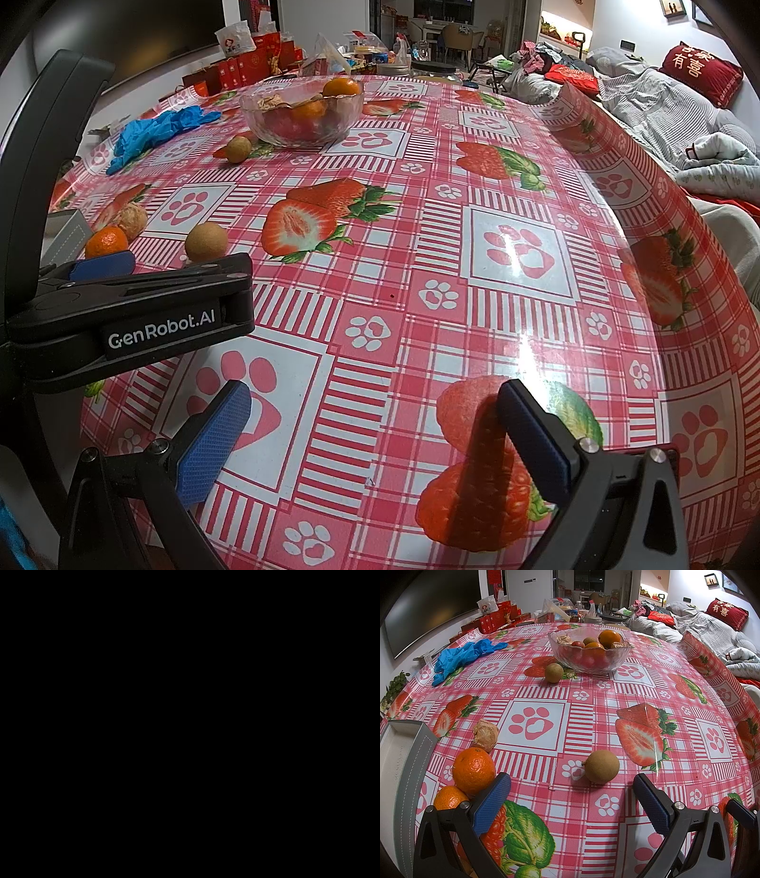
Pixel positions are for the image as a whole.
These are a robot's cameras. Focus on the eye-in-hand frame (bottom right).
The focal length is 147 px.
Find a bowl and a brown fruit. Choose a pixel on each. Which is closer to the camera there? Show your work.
Bowl: pixel (589, 652), depth ≈ 16.2 cm
Brown fruit: pixel (602, 767), depth ≈ 9.9 cm
Comparison: 9.9 < 16.2
Closer to the camera: brown fruit
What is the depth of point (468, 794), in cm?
8.6
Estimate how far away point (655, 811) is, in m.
0.070
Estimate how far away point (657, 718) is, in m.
0.154
